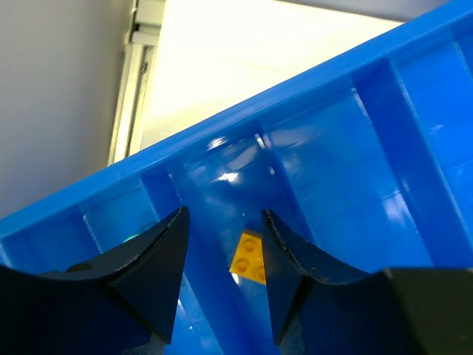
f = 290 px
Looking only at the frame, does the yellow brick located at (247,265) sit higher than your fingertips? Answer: No.
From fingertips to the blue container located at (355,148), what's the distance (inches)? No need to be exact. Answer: Roughly 5in.
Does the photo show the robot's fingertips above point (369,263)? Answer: Yes.
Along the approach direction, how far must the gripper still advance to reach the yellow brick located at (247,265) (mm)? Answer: Around 5mm forward.
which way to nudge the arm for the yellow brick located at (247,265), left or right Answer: Looks like right.
